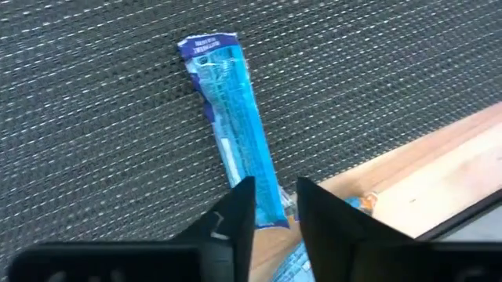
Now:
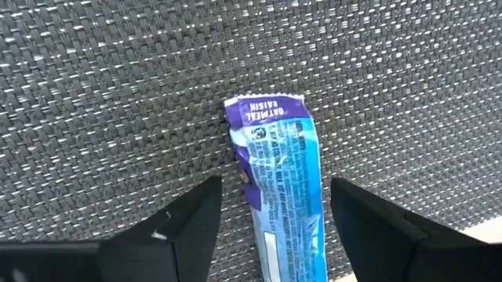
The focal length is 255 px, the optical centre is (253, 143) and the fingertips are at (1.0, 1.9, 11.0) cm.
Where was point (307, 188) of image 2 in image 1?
[242, 95]
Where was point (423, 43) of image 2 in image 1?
out of view
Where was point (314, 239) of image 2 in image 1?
[255, 134]
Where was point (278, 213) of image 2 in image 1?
[225, 119]
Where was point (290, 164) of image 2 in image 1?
[226, 77]
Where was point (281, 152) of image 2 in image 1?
[219, 70]
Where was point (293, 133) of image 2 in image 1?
[226, 57]
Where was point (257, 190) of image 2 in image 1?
[210, 106]
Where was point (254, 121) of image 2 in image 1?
[199, 53]
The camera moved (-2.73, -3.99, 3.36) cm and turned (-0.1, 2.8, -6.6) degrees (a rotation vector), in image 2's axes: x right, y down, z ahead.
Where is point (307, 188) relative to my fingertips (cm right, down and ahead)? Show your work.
In image 1: (242, 95)
Lens distortion: small
Without the rotation = (242, 95) rotated by (0.1, -2.8, 6.6) degrees = (235, 93)
Parallax in y = 93 - 188 = -95 px
Pixels from centre = 93 - 143 = -50 px
Depth = (focal length · move down - pixels from centre · move ahead) / parallax = (255 · (-3.99) - (-50) · 3.36) / (-95) = (-1017.45 - (-168)) / (-95) = -849.45 / (-95) = 8.9 cm
Right of the camera = (x - centre x) · depth / focal length = (307 - 253) · 8.9 / 255 = 1.9 cm
Down from the camera = (y - centre y) · depth / focal length = (188 - 143) · 8.9 / 255 = 1.6 cm
Offset = (right, down, depth) - fingertips = (1.9, 1.6, 8.9) - (1.0, 1.9, 11.0) = (0.9, -0.3, -2.1) cm
Is that point where the fingertips would close? yes
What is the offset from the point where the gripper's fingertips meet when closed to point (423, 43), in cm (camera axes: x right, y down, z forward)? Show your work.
In image 1: out of view, so can't triangulate
Depth by eye ≈ 10.9 cm
Right of the camera = (x - centre x) · depth / focal length = (423 - 253) · 10.9 / 255 = 7.3 cm
Down from the camera = (y - centre y) · depth / focal length = (43 - 143) · 10.9 / 255 = -4.3 cm
Offset = (right, down, depth) - fingertips = (7.3, -4.3, 10.9) - (1.0, 1.9, 11.0) = (6.3, -6.2, -0.1) cm
Is that point where the fingertips would close? no
